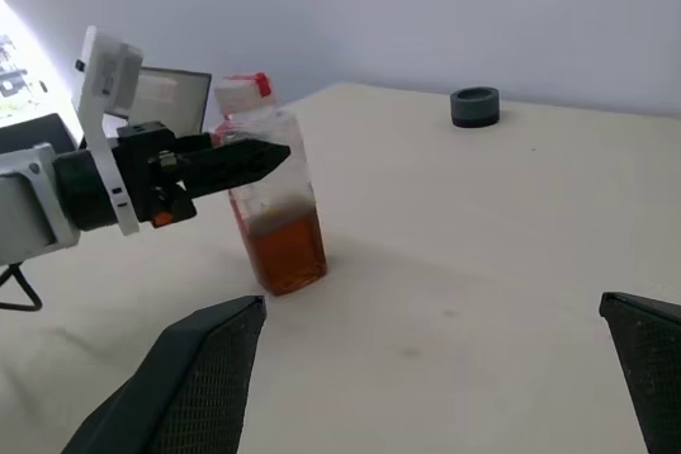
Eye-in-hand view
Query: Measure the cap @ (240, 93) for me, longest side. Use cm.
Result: 4
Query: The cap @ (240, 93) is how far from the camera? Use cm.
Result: 32
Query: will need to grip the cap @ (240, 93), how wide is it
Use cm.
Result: 2
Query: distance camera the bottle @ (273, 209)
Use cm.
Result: 35
